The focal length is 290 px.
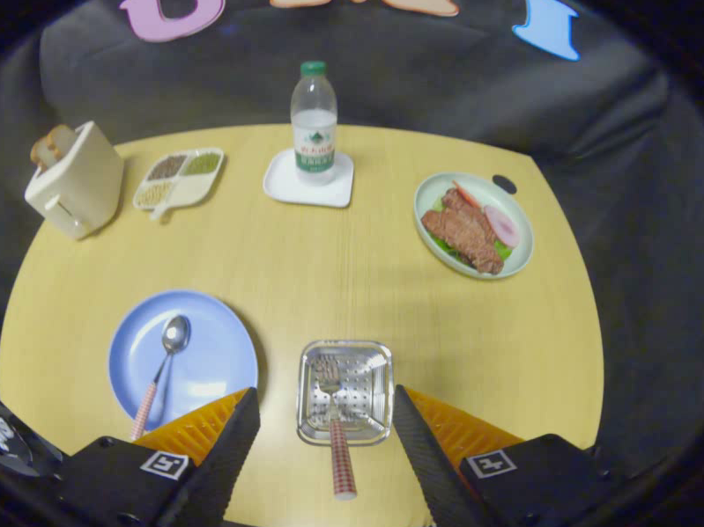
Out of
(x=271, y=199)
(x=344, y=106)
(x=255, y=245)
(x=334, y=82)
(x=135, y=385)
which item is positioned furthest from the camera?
(x=344, y=106)

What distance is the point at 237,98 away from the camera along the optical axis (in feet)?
1.69

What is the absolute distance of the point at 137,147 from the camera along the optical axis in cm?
50.1

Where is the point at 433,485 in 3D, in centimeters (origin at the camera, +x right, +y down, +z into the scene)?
(3.1, 8.7, 6.8)

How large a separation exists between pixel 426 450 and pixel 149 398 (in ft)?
0.99

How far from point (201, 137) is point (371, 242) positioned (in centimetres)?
46.5

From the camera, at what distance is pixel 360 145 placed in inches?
20.33

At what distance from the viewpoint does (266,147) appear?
498mm

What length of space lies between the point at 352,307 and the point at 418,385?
0.451 feet

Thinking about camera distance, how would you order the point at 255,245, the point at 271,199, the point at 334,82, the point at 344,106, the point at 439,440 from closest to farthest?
the point at 439,440, the point at 255,245, the point at 271,199, the point at 334,82, the point at 344,106

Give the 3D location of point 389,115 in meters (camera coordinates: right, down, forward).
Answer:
(0.087, -0.381, 0.565)

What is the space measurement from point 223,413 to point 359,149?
20.74 inches

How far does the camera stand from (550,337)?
349mm

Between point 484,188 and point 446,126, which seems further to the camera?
point 446,126

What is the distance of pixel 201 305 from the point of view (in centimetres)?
32.0

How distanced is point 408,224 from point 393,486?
0.41 m

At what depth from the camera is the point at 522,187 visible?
50.7cm

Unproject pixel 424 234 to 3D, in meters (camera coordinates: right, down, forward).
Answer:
(0.099, -0.046, 0.386)

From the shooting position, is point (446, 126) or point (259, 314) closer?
point (259, 314)

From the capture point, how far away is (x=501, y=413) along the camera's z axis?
28.8cm

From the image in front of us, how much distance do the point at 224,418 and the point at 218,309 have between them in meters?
0.24

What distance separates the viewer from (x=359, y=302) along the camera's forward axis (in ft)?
1.18
